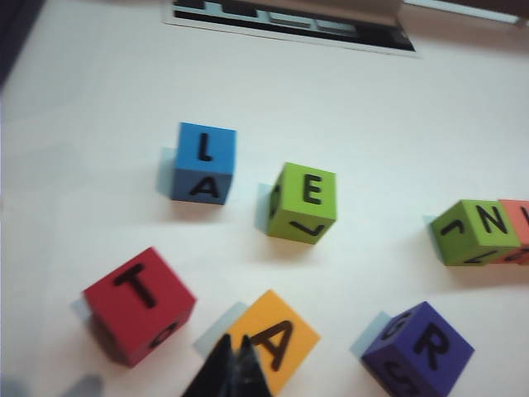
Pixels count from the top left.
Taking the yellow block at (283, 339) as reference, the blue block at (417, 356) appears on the right side in the photo.
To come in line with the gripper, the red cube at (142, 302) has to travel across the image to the right.
